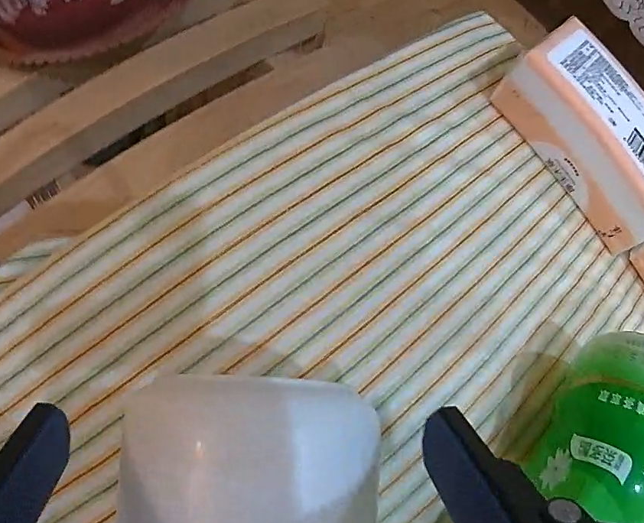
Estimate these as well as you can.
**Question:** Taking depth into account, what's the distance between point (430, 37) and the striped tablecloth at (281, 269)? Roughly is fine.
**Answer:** ~17 centimetres

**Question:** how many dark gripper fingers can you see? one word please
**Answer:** two

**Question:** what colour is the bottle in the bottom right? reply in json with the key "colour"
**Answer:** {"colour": "green"}

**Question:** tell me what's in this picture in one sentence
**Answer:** a gripper's two dark fingers are on either side of a smooth white object over a striped cloth, with a green bottle and a peach-coloured box off to the right.

